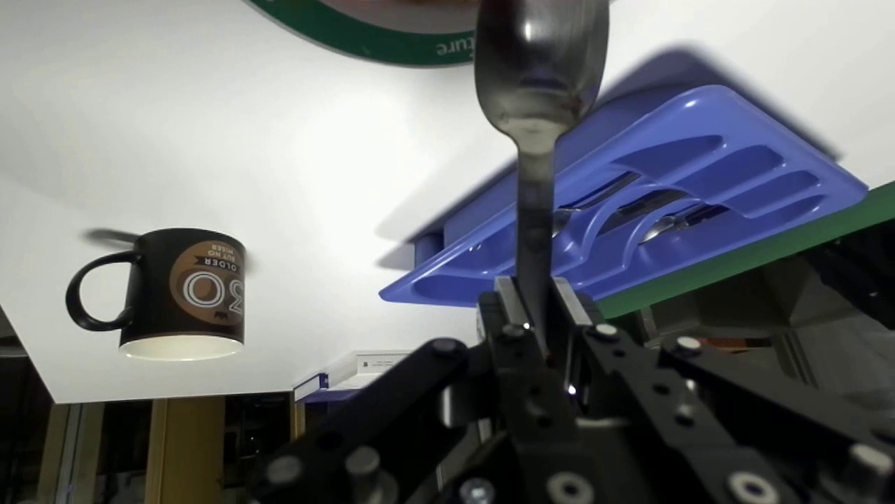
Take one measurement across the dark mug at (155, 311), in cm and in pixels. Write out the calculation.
Physical size ≈ 10.4 cm
Edge pixels: (155, 231), (155, 359)
Size in the image = 359 - 231 = 128 px
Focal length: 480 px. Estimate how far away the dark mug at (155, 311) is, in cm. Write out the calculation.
Depth = focal length · physical size / size in the image = 480 · 10.4 / 128 = 39.0 cm
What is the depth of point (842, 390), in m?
2.223
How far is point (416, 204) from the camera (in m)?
0.399
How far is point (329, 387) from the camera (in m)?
1.061
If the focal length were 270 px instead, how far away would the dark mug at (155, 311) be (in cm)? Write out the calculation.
Depth = focal length · physical size / size in the image = 270 · 10.4 / 128 = 21.9 cm
